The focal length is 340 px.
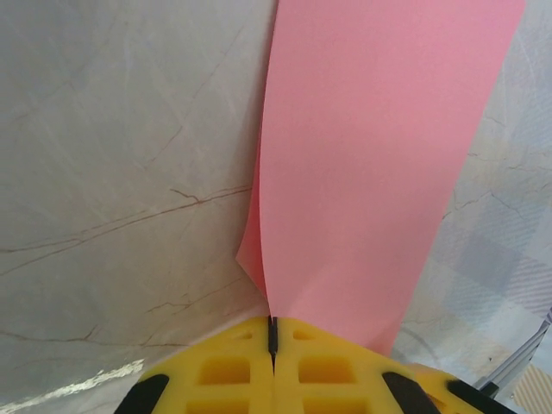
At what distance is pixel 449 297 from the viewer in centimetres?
20.8

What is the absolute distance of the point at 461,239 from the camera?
0.183 metres

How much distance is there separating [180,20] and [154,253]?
0.048 metres

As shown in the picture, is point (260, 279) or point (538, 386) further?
point (538, 386)

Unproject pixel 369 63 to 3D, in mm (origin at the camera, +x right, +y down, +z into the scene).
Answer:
(27, -40, 93)

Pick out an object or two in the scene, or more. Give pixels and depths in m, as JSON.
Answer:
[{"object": "pink paper", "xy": [379, 155], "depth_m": 0.111}]

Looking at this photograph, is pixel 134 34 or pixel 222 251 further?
pixel 222 251

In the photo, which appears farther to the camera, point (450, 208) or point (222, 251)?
point (450, 208)

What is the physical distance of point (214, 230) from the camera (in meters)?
0.084

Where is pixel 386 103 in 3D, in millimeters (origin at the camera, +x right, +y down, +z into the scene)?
(35, -32, 103)

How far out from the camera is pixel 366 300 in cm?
14.2

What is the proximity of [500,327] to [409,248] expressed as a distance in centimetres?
27.0

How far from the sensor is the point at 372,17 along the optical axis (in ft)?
0.286

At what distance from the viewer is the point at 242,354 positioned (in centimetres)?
7.1

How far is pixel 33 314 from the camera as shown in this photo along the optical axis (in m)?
0.066

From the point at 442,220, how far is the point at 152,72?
0.477 feet

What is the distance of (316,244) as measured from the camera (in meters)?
0.106

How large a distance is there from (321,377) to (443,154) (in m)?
0.104
